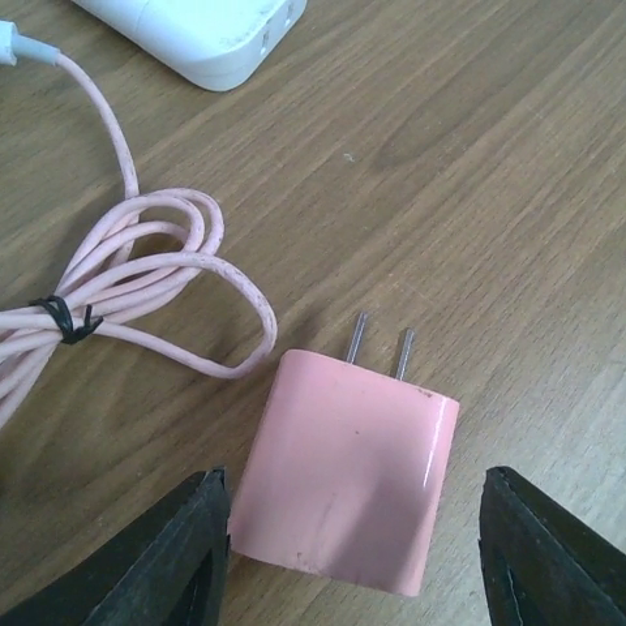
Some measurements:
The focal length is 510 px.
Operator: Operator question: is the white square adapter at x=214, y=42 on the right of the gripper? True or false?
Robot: false
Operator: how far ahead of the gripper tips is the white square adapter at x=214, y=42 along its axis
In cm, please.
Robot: 7.5 centimeters
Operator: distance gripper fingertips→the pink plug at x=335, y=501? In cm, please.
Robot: 0.7 centimeters
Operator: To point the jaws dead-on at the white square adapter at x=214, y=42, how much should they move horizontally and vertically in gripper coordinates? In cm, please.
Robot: left 3.5 centimeters / up 8.0 centimeters
